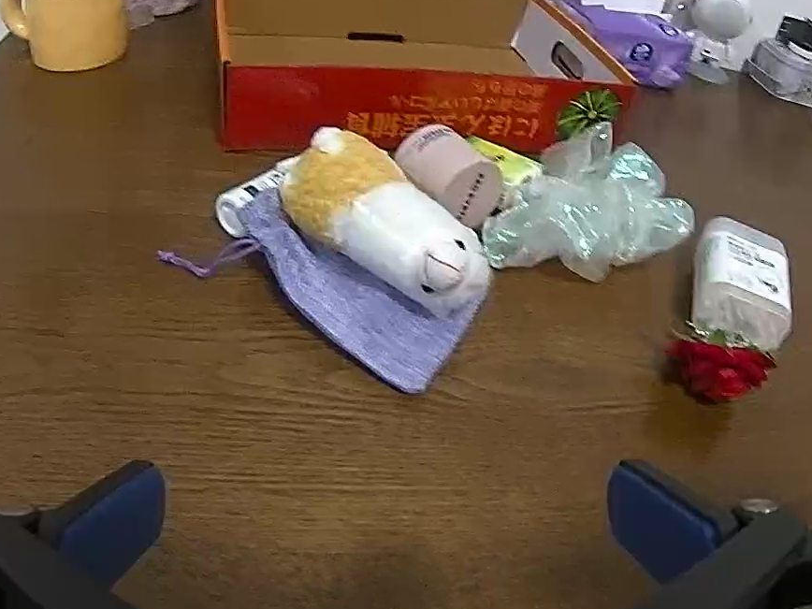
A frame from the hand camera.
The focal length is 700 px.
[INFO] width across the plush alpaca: 1.9 inches
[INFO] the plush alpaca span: 4.7 inches
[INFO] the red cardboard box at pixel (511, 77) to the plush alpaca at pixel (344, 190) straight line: 8.5 inches
